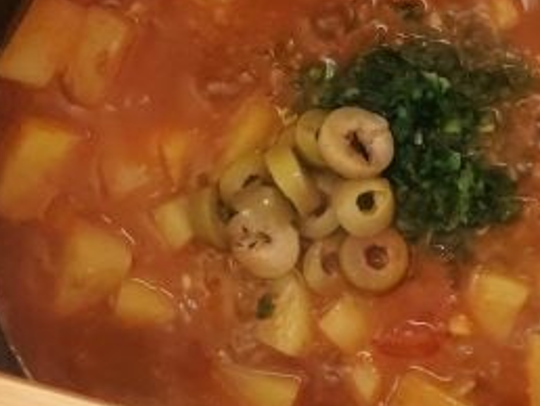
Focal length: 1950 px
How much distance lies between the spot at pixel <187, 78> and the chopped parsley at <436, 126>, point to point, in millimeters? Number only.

73

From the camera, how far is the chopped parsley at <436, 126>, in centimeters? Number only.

53.8

